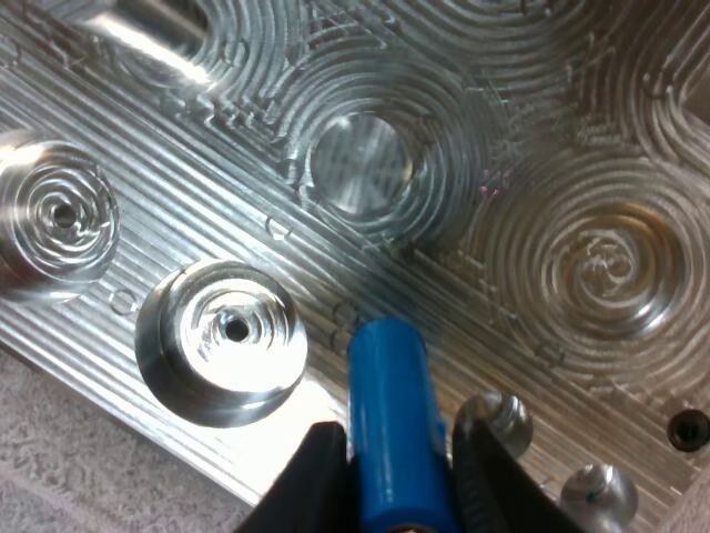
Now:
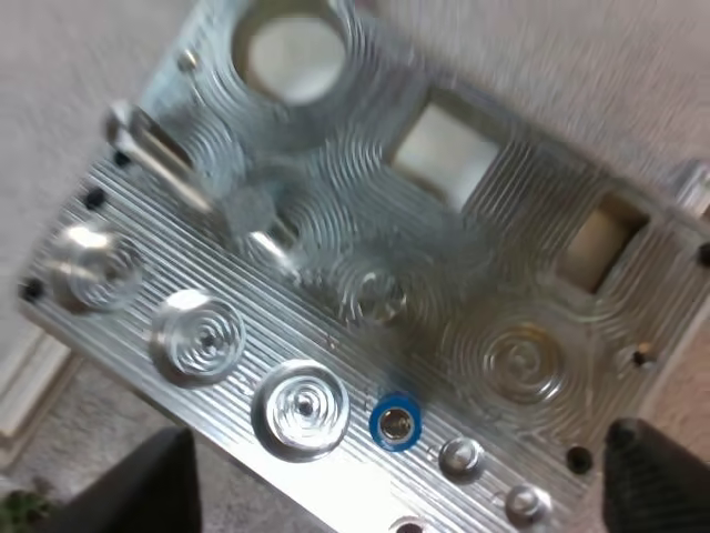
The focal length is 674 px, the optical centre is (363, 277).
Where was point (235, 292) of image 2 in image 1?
[98, 139]
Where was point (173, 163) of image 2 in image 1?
out of view
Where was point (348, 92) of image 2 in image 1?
out of view
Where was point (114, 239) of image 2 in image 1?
out of view
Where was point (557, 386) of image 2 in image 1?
[667, 308]
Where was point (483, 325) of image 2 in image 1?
[544, 203]
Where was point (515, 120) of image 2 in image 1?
out of view
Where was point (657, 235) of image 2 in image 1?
out of view
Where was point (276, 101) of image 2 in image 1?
out of view
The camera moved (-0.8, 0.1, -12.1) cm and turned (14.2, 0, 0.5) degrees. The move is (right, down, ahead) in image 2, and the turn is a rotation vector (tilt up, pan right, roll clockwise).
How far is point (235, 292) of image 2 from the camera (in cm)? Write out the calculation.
In image 1: (98, 139)
Lens distortion: small
Without the rotation = (98, 139) rotated by (-14.2, 0, -0.5) degrees = (103, 310)
Shift in x = 103 − 235 = -132 px
Pixels from centre = 103 − 363 = -260 px
Depth = (focal length × move right − pixels from centre × move ahead) ÷ shift = (674 × (-0.8) − (-260) × (-12.1)) ÷ (-132) = (-539.2 − 3146) ÷ (-132) = -3685.2 ÷ (-132) = 27.9 cm
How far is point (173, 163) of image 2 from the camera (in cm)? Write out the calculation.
In image 1: out of view, so can't triangulate
Estimated depth ≈ 27.3 cm
